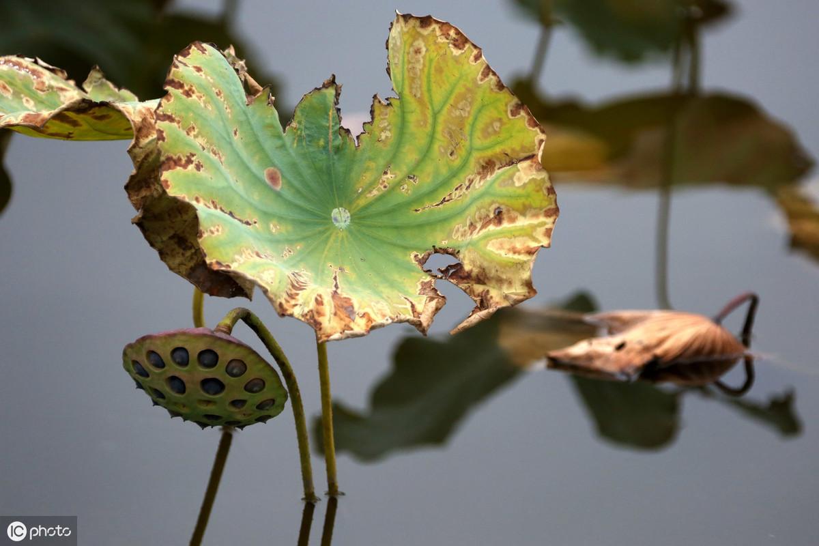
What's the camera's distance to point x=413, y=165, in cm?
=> 95.9 centimeters
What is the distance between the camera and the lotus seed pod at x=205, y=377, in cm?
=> 88.3 centimeters
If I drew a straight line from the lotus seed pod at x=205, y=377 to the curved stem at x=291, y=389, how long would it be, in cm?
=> 8.0 centimeters
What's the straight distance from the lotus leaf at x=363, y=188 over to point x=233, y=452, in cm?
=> 24.7 centimeters
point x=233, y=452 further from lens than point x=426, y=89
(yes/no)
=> yes
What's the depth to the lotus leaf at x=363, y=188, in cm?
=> 96.6 centimeters
